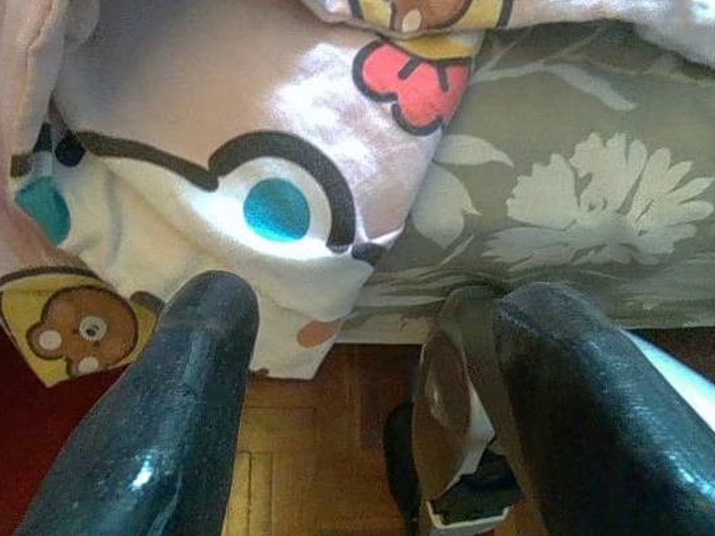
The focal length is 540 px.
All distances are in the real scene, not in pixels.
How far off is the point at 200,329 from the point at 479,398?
0.249m

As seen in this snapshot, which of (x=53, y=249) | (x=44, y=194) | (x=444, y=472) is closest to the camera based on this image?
(x=44, y=194)

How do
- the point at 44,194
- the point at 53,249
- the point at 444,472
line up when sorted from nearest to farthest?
the point at 44,194 → the point at 53,249 → the point at 444,472

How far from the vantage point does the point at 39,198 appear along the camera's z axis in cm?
20.9

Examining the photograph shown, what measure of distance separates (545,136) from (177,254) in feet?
0.586

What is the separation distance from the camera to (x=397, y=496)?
25.29 inches

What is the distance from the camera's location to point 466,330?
31.7cm

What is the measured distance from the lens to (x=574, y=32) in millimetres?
253

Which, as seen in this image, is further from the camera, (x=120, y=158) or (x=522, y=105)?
(x=522, y=105)

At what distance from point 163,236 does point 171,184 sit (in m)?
0.023

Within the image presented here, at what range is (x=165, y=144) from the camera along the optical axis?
0.218m

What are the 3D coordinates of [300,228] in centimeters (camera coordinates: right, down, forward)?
(-2.4, -1.6, 22.7)

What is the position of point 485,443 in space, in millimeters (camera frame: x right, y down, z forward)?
(78, 108, 334)

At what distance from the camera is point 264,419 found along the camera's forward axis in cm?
67.6

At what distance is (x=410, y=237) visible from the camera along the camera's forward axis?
0.284 m

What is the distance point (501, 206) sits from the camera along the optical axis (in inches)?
10.79

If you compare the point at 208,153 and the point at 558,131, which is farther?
the point at 558,131

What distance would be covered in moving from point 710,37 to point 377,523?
59.6 cm

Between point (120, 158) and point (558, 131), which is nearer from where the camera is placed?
point (120, 158)

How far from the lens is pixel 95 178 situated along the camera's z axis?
8.63 inches

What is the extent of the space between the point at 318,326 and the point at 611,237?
161mm

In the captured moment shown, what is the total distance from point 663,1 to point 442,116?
0.302 ft

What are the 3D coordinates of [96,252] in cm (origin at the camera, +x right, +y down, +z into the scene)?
(-11.2, -0.7, 22.8)
